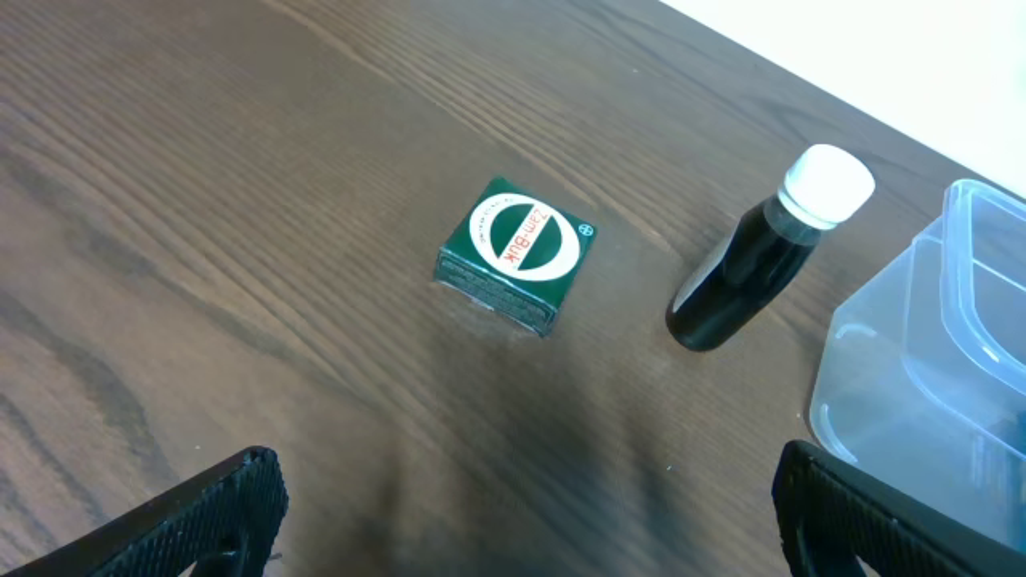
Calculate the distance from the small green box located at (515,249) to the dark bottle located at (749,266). 107 mm
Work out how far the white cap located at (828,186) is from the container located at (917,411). 109 mm
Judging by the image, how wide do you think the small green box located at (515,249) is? 61 mm
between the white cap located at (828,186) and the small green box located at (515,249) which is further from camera The small green box
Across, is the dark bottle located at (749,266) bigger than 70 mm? No
